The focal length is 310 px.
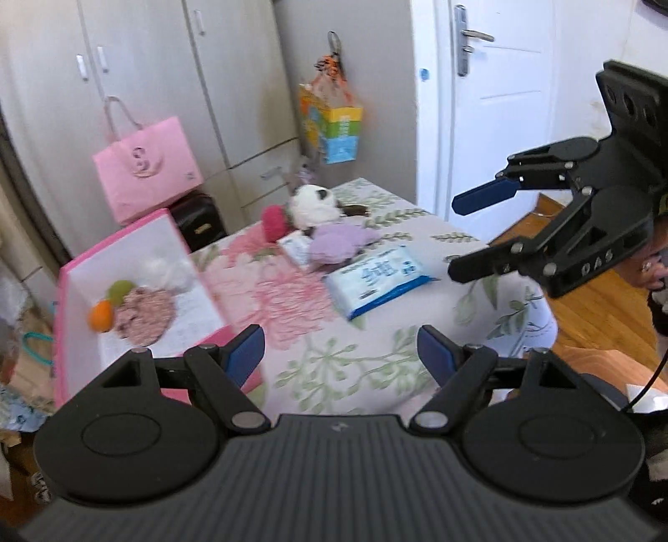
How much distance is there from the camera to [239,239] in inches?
20.44

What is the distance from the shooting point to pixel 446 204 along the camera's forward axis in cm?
100.7

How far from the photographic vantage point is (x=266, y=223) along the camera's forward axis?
479 mm

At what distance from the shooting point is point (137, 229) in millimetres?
404

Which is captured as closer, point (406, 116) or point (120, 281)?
point (120, 281)

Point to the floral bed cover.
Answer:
(359,359)

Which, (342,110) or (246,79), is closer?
(342,110)

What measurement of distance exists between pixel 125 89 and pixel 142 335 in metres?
0.85

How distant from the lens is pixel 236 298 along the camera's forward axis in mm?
418

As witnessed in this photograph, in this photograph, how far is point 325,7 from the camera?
0.76m

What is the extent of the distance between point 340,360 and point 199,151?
98.6 centimetres

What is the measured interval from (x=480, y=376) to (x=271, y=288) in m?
0.37

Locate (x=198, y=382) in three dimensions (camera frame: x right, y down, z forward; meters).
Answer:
(-0.037, 0.034, 0.073)

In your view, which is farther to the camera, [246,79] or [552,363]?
[246,79]

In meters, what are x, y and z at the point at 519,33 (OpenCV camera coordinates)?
(0.663, -0.812, 0.761)

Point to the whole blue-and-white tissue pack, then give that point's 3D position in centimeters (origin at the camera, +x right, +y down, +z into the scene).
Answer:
(378,279), at (5.1, 2.9, 38.7)

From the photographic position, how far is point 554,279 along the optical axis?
12.2cm

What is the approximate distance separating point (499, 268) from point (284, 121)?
4.053 ft

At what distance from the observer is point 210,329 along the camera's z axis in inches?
14.66
